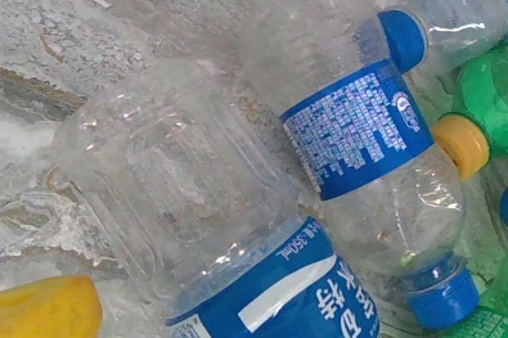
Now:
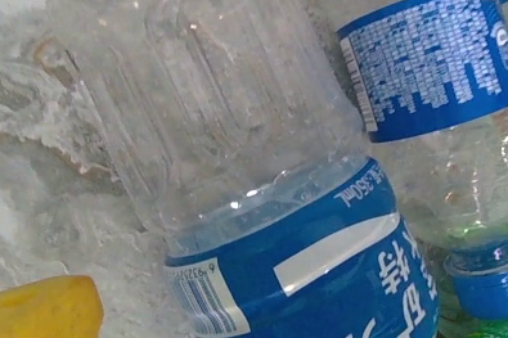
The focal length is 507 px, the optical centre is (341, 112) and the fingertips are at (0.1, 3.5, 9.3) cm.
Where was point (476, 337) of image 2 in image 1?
out of view
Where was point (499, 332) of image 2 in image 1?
out of view
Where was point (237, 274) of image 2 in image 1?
[213, 322]
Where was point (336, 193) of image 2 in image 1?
[277, 251]
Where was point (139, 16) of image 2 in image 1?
[117, 150]
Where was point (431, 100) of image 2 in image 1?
[353, 164]
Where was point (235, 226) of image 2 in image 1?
[209, 288]
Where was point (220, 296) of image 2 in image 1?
out of view
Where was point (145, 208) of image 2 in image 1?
[144, 285]
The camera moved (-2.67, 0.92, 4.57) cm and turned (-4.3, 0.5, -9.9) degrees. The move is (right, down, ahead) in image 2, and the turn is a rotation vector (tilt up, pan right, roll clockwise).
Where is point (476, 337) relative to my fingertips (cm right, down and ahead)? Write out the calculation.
Match in image 1: out of view, so can't triangulate
Depth ≈ 17.5 cm
Right of the camera = (x - centre x) * depth / focal length = (476 - 341) * 17.5 / 507 = 4.7 cm
Down from the camera = (y - centre y) * depth / focal length = (337 - 112) * 17.5 / 507 = 7.8 cm
From the fingertips = (right, down, depth) - fingertips = (4.7, 7.8, 17.5) - (0.1, 3.5, 9.3) = (4.6, 4.3, 8.2) cm
Is that point where the fingertips would close? no
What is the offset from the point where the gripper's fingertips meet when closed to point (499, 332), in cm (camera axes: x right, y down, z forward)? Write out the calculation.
Match in image 1: out of view, so can't triangulate
Depth ≈ 17.2 cm
Right of the camera = (x - centre x) * depth / focal length = (499 - 341) * 17.2 / 507 = 5.4 cm
Down from the camera = (y - centre y) * depth / focal length = (332 - 112) * 17.2 / 507 = 7.5 cm
From the fingertips = (right, down, depth) - fingertips = (5.4, 7.5, 17.2) - (0.1, 3.5, 9.3) = (5.3, 4.0, 7.9) cm
Is that point where the fingertips would close? no
